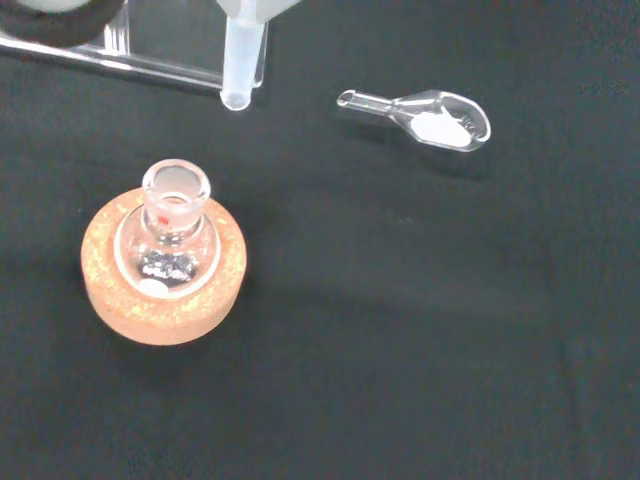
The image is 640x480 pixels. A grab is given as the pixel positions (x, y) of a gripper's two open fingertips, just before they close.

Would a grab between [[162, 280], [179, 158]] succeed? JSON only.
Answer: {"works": true}

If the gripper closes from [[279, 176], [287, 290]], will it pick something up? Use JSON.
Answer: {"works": false, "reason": "misses"}

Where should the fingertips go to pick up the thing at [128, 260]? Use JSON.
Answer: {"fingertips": [[106, 172], [248, 248]]}

